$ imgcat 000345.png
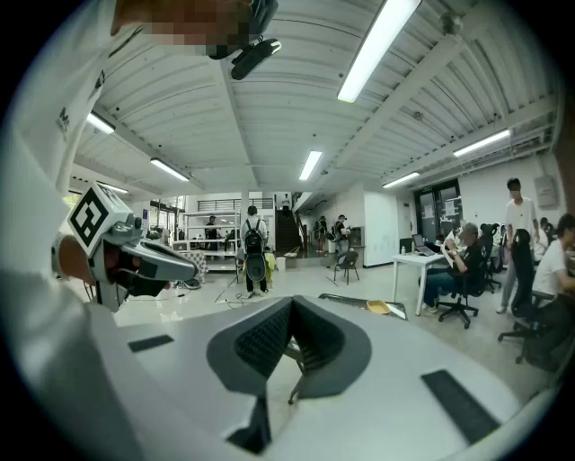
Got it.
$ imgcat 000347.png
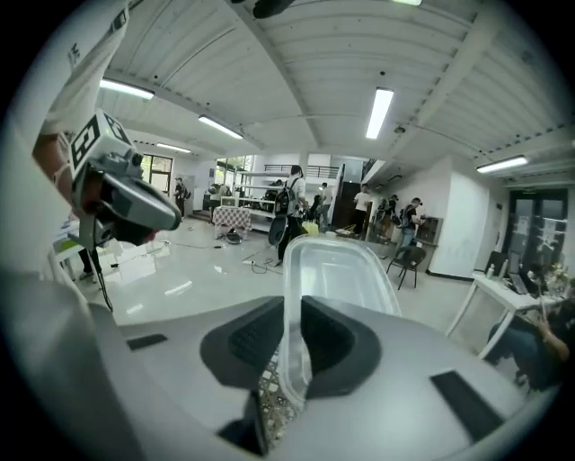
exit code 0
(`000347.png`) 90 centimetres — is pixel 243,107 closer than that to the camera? no
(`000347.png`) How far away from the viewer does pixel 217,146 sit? about 429 centimetres
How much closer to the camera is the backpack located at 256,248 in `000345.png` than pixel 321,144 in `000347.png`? 120 centimetres
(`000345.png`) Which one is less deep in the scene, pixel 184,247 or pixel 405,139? pixel 405,139
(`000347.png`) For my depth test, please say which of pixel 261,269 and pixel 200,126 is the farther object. pixel 200,126
